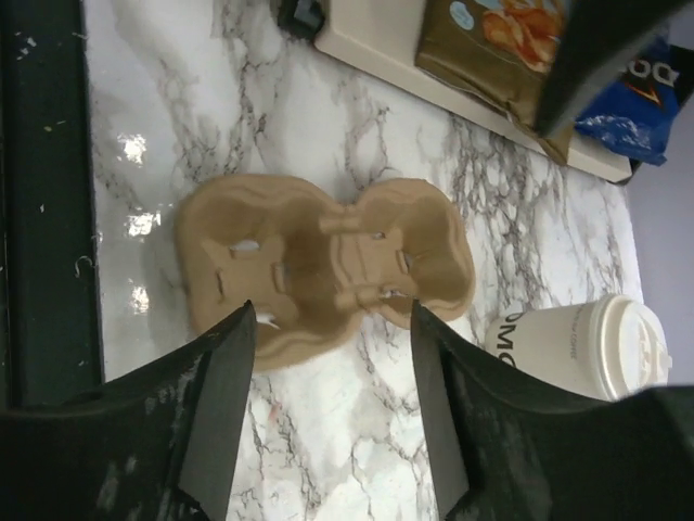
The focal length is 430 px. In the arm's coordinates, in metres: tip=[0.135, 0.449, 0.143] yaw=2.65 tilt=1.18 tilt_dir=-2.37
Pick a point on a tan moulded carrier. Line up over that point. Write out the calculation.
Tan moulded carrier: at (319, 263)
Going straight down, the gripper lands at: (209, 333)
Error right in the picture ≈ 0.052 m
Error up in the picture ≈ 0.041 m
Picture right, in the arm's axes = (cos(yaw), sin(yaw)) = (cos(2.65), sin(2.65)) = (-0.882, 0.472)
Picture up, in the arm's axes = (-sin(yaw), cos(yaw)) = (-0.472, -0.882)
Move = error right × picture right + error up × picture up = 0.052 × (-0.882, 0.472) + 0.041 × (-0.472, -0.882) = (-0.065, -0.012) m
Target = tip + move = (0.135, 0.449) + (-0.065, -0.012) = (0.070, 0.437) m
Distance to move = √((-0.065)² + (-0.012)²) = 0.066 m
Already lined up (within 0.02 m)? 0.066 ≥ 0.02, so no
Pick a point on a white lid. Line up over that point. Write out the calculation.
White lid: at (637, 363)
Going straight down, the gripper lands at: (209, 333)
Error right in the picture ≈ 0.282 m
Error up in the picture ≈ -0.022 m
Picture right, in the arm's axes = (cos(yaw), sin(yaw)) = (cos(2.65), sin(2.65)) = (-0.882, 0.472)
Picture up, in the arm's axes = (-sin(yaw), cos(yaw)) = (-0.472, -0.882)
Move = error right × picture right + error up × picture up = 0.282 × (-0.882, 0.472) + (-0.022) × (-0.472, -0.882) = (-0.238, 0.153) m
Target = tip + move = (0.135, 0.449) + (-0.238, 0.153) = (-0.103, 0.602) m
Distance to move = √((-0.238)² + 0.153²) = 0.283 m
Already lined up (within 0.02 m)? 0.283 ≥ 0.02, so no
